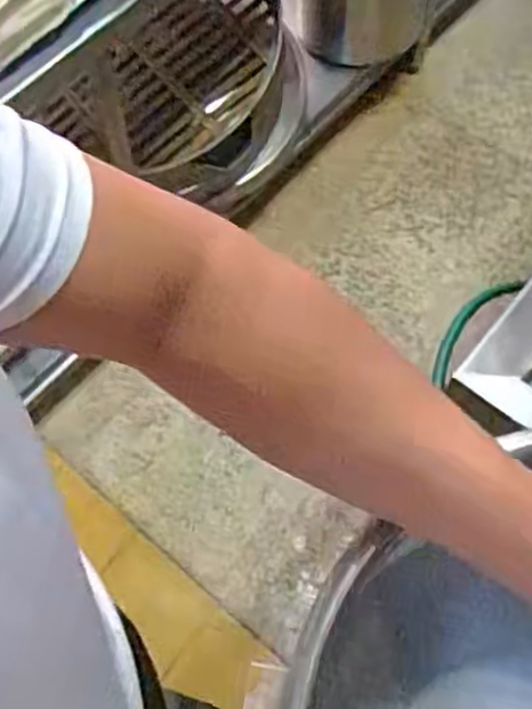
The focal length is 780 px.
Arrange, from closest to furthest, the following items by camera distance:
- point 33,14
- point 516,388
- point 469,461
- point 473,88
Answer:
point 469,461 → point 516,388 → point 33,14 → point 473,88

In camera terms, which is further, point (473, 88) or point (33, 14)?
point (473, 88)

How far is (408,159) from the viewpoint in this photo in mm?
1850

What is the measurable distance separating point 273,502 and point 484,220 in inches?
32.70

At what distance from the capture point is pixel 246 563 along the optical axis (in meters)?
1.467

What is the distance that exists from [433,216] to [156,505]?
2.988ft

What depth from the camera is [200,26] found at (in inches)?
53.33

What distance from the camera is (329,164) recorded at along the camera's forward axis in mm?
1889

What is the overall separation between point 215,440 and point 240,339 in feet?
3.921

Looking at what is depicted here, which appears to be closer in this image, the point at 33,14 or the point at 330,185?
the point at 33,14

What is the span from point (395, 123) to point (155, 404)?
89.4 cm

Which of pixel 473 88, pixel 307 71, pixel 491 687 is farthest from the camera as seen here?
pixel 473 88

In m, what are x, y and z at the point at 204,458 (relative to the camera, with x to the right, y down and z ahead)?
(-0.120, 0.200, 1.533)

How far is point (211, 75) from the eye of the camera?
1.384m

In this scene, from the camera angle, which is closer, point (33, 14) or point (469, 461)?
point (469, 461)

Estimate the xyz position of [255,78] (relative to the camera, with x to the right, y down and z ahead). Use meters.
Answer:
(-0.020, -0.502, 1.390)

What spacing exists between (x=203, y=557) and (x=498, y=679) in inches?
34.85

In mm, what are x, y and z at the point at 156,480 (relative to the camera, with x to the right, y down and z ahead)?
(-211, 240, 1514)

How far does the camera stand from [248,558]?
4.825 feet

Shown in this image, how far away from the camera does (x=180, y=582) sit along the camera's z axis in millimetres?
1446

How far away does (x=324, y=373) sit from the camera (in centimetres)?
36.9

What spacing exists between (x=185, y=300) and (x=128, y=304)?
0.089ft

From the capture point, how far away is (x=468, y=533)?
1.218 ft
